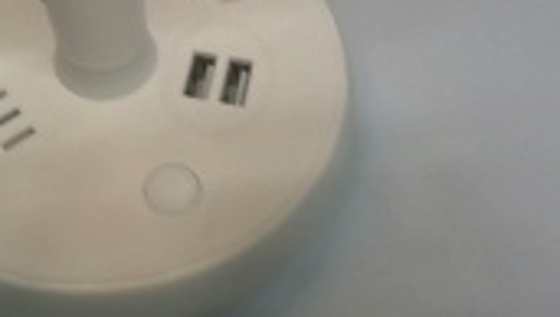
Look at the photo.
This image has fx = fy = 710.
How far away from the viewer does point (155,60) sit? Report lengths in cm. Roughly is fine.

17 centimetres

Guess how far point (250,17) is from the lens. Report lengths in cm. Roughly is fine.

18 centimetres

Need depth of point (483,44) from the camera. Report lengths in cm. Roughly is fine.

22 centimetres

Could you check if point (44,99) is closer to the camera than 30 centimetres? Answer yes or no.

yes

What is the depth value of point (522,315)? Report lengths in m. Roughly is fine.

0.18 metres

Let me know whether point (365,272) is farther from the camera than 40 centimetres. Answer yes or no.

no

